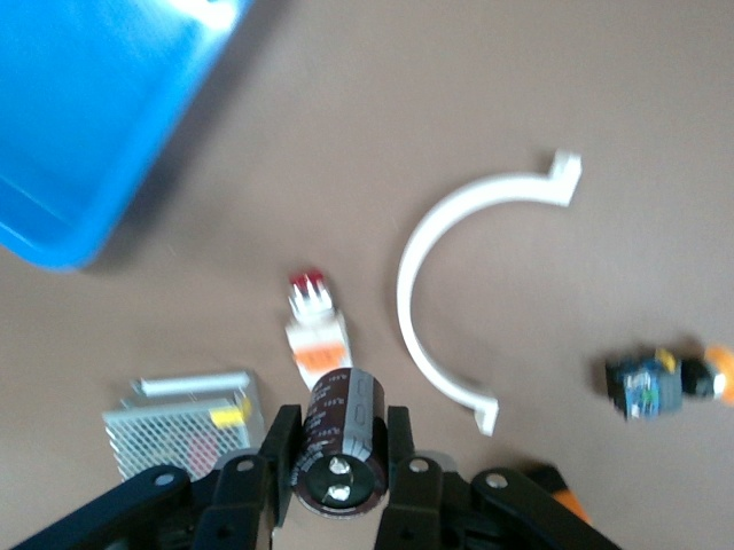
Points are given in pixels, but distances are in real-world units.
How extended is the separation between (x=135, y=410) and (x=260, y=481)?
247 mm

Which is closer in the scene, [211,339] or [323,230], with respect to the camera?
[323,230]

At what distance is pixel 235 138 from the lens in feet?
0.98

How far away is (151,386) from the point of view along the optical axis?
33.7 cm

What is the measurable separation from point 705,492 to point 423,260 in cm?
30.1

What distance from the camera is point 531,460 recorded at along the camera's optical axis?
355 millimetres

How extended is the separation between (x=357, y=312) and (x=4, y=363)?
0.28 metres

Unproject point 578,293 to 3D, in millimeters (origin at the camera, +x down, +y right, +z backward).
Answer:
(10, 150, -320)

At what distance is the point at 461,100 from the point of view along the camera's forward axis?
290 millimetres

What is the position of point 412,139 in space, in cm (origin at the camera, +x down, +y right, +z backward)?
(-9.4, 2.8, -29.6)

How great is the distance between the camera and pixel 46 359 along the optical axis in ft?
1.12

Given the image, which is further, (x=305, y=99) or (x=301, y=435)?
(x=305, y=99)

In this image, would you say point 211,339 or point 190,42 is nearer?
point 190,42

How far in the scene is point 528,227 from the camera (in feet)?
1.01

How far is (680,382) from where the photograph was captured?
305mm

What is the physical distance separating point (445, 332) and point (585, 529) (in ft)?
0.78

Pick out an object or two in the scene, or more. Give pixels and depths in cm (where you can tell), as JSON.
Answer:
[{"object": "capacitor", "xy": [341, 435], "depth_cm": 13.9}, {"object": "metal mesh box", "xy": [178, 427]}, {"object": "white-and-orange button", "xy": [315, 330], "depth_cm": 29.9}]

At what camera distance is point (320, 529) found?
0.38 metres
